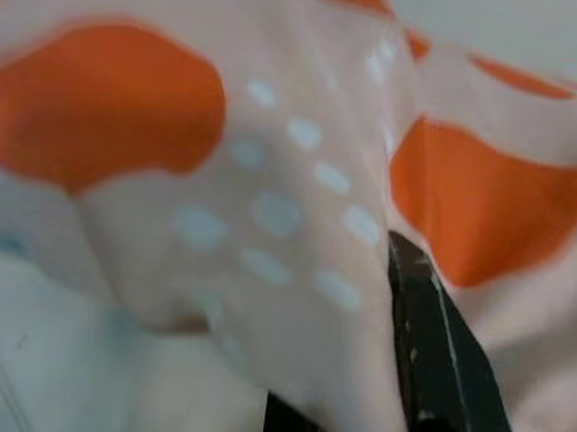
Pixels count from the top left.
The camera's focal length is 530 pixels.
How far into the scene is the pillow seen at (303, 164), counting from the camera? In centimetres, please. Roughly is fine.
Around 8 centimetres.
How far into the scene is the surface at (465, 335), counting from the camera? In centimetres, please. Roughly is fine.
Around 7 centimetres.
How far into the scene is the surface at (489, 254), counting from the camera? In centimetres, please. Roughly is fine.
Around 11 centimetres.
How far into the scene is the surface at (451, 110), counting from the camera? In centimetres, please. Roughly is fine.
Around 12 centimetres.
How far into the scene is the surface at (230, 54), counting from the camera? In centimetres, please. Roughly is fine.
Around 10 centimetres.
